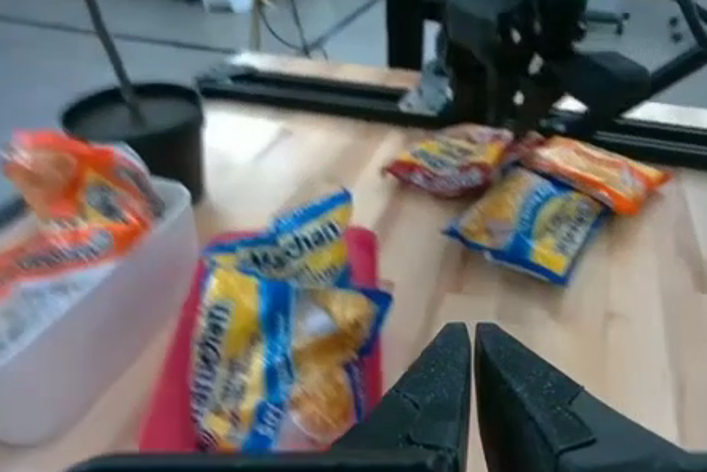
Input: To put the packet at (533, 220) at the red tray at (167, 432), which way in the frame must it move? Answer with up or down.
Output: Down.
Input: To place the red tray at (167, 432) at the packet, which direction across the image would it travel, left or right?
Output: Right.
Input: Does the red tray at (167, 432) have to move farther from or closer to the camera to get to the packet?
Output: Farther.
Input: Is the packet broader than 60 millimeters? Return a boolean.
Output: True
